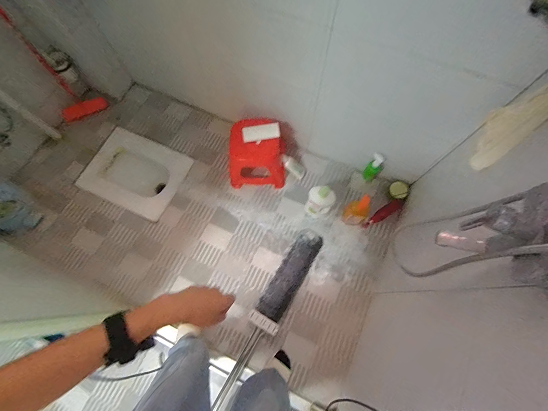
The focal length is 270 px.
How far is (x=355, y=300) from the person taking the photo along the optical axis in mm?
1287

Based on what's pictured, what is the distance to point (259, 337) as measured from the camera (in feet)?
3.95

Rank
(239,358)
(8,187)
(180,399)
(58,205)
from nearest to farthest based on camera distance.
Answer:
(180,399), (239,358), (8,187), (58,205)

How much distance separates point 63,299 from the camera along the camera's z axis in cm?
111.5

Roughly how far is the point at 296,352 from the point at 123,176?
1.35m

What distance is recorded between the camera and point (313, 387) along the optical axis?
1.16 metres

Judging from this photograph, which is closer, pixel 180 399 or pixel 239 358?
pixel 180 399

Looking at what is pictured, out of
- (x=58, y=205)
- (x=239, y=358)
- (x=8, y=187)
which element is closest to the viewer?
(x=239, y=358)

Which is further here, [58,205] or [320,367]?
[58,205]

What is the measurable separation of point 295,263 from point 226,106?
1.00 meters

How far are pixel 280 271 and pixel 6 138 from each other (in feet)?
5.24

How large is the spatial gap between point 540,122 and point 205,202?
1307 millimetres

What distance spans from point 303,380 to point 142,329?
3.433ft

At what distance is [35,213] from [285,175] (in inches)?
52.72

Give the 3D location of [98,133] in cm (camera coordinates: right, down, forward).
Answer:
(-111.4, -45.6, 171.2)

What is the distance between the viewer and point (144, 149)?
163.2 cm

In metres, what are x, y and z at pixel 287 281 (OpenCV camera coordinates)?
(0.066, 0.359, 1.272)

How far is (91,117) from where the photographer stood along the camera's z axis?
1.69m

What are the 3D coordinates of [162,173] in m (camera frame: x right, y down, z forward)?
(-0.659, -0.186, 1.588)

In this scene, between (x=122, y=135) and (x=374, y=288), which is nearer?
(x=374, y=288)

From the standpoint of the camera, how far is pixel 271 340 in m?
1.21

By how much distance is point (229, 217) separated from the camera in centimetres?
143.4

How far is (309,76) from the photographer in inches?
42.83
